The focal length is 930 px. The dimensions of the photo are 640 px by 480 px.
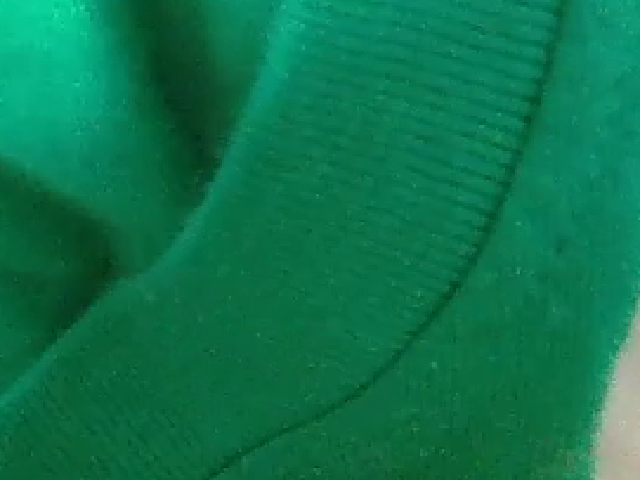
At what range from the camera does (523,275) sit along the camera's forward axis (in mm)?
82

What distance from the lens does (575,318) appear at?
85 mm

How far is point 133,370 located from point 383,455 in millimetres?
24

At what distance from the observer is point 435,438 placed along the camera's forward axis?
87mm

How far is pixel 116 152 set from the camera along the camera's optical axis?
0.284ft

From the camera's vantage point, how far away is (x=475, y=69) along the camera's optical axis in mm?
80

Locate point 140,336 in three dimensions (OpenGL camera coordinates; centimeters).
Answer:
(-1.6, -0.9, -8.4)

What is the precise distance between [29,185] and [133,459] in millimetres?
28

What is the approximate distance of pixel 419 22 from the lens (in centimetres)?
7.9

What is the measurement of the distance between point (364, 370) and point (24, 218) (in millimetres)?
36

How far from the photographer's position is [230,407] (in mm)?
86

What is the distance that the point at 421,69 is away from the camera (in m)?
0.08

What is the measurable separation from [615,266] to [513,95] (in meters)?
0.02

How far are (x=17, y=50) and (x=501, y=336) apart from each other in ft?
0.17

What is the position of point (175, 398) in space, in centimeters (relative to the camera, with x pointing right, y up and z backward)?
(-1.3, -1.5, -8.6)

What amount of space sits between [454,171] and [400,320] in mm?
14

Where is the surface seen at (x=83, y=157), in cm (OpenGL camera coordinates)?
(-2.3, 0.8, -8.7)

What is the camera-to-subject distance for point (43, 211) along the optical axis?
0.09 metres
